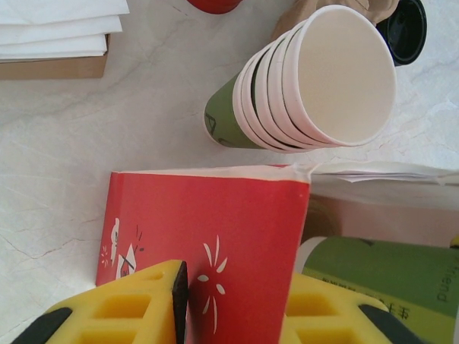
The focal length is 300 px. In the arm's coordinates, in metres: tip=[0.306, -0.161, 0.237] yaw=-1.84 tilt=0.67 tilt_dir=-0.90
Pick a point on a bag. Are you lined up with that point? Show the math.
Bag: at (223, 268)
Spot straight below the gripper: (118, 214)
Error right in the picture ≈ -0.006 m (as if seen from straight overhead; perspective puts the point's pixel right of the landing spot)
Error up in the picture ≈ 0.008 m (as if seen from straight overhead; perspective puts the point's pixel below the landing spot)
Picture right, in the arm's axes = (cos(yaw), sin(yaw)) = (cos(-1.84), sin(-1.84)) = (-0.266, -0.964)
Picture up, in the arm's axes = (-sin(yaw), cos(yaw)) = (0.964, -0.266)
Move = error right * picture right + error up * picture up = -0.006 * (-0.266, -0.964) + 0.008 * (0.964, -0.266) = (0.009, 0.004) m
Target = tip + move = (0.306, -0.161) + (0.009, 0.004) = (0.315, -0.157) m
Length of the move = sqrt(0.009^2 + 0.004^2) = 0.010 m
Lined up (within 0.02 m)? 0.010 < 0.02, so yes
